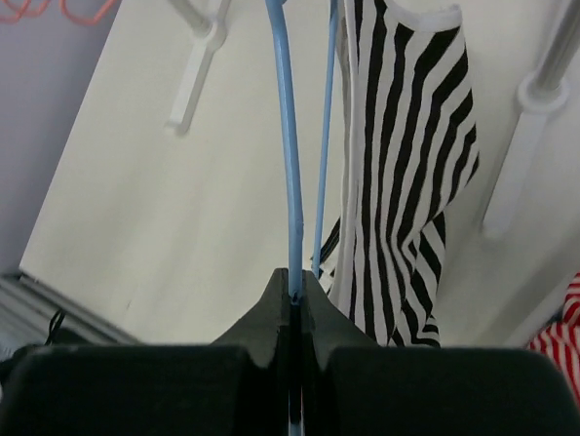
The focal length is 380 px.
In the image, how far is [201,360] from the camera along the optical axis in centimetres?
3.3

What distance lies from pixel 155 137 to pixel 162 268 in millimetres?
233

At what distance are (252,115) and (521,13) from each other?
396mm

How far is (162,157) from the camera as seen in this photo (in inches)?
26.22

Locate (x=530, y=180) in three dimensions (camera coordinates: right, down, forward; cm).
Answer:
(29.5, -4.5, 45.6)

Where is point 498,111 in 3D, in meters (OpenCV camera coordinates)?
(0.269, -0.137, 0.483)

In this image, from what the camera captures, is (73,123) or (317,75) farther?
(73,123)

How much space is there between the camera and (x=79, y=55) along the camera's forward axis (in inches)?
30.52

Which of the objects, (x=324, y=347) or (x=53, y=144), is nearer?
(x=324, y=347)

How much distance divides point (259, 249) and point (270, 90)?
0.253 meters

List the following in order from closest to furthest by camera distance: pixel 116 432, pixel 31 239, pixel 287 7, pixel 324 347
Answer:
1. pixel 116 432
2. pixel 324 347
3. pixel 287 7
4. pixel 31 239

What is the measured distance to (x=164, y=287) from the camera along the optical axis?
2.039ft

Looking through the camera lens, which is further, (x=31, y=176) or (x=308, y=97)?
(x=31, y=176)

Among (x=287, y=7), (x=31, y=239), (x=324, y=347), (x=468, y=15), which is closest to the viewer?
(x=324, y=347)

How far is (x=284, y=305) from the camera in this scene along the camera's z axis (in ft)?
0.332

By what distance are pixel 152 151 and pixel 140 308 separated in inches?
10.62

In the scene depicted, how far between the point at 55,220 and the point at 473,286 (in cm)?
73.4

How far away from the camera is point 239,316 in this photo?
0.565m

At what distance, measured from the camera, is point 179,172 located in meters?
0.648

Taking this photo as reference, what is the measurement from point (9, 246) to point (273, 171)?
0.585 m

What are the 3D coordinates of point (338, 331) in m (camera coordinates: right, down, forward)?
(0.011, 0.025, 0.084)

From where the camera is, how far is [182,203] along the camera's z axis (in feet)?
2.084

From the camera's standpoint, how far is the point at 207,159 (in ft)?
2.073
